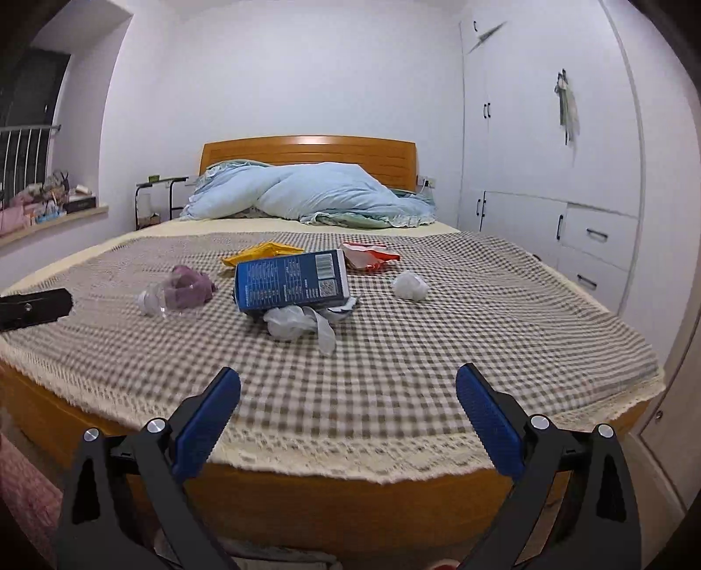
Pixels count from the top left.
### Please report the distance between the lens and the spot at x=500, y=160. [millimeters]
roughly 1407 mm

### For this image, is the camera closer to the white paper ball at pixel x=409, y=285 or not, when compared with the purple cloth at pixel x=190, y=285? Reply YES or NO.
NO

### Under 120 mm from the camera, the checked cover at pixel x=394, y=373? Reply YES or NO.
NO

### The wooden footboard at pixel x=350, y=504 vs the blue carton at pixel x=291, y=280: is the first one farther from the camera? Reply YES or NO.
NO

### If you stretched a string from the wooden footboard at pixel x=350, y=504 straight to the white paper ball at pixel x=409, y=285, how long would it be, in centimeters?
roughly 32.6 cm

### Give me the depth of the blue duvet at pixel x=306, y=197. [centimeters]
roughly 122.0 cm

